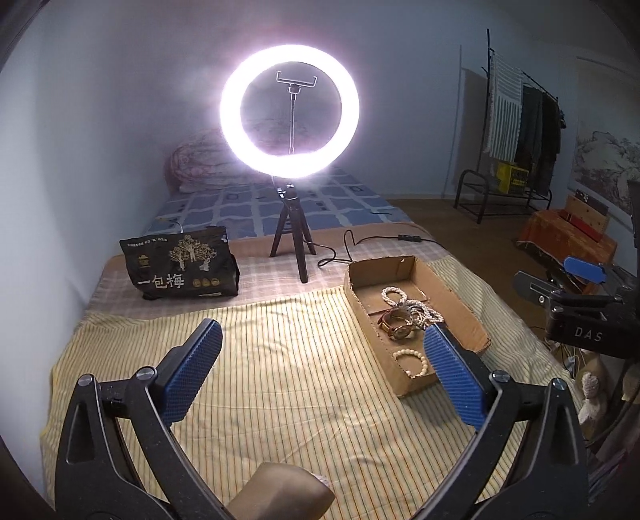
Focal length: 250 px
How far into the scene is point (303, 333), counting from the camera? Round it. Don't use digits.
Forty centimetres.
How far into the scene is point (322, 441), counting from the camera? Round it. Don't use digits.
Twenty-four centimetres.
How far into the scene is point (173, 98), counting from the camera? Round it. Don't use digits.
Ninety-nine centimetres.
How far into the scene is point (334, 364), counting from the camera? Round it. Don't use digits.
Thirty-five centimetres.
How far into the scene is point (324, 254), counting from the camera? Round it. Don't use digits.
Sixty-two centimetres.
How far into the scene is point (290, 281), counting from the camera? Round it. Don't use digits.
Fifty-two centimetres.
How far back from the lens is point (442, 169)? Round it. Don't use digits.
Two hundred one centimetres.
